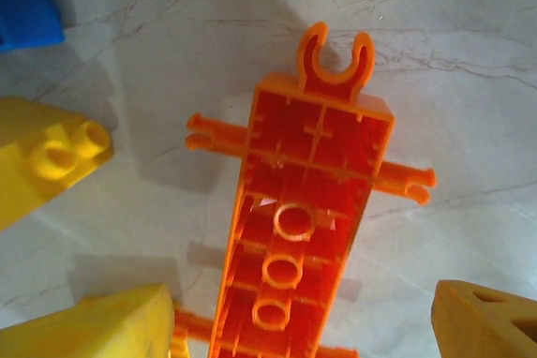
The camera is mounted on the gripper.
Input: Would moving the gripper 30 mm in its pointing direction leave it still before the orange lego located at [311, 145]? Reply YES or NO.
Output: NO
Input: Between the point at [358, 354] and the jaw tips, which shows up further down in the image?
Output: the point at [358, 354]
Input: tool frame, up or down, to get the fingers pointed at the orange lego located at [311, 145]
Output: up
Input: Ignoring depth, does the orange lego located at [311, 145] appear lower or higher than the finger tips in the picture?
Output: higher
